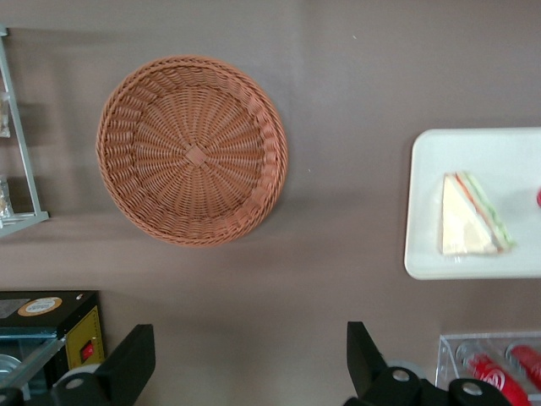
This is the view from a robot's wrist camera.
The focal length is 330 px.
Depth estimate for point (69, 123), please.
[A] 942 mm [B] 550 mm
B
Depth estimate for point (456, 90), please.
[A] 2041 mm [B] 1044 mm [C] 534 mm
C
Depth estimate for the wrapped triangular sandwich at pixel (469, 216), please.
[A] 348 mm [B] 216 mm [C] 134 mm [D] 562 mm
D
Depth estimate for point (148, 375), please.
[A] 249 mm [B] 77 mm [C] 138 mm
C
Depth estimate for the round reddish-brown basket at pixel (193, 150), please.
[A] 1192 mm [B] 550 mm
B
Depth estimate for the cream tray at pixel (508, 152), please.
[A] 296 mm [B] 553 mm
B
